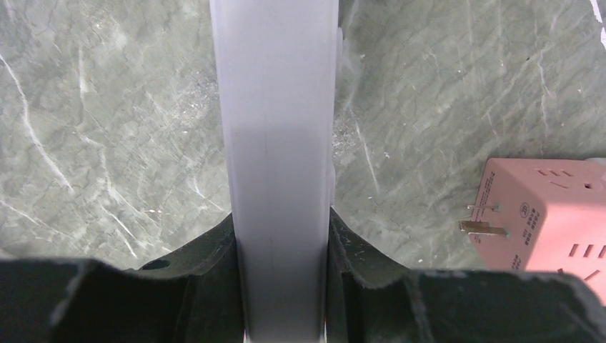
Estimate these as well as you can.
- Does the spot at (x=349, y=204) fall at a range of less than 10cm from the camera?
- no
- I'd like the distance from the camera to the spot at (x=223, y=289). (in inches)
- Looks like 3.4in.
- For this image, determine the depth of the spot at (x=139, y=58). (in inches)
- Close to 5.9in.
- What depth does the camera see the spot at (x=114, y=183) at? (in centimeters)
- It's about 17.6cm away.
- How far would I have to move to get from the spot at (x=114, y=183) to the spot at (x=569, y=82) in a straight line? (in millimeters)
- Estimated: 262mm.
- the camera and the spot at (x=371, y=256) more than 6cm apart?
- yes
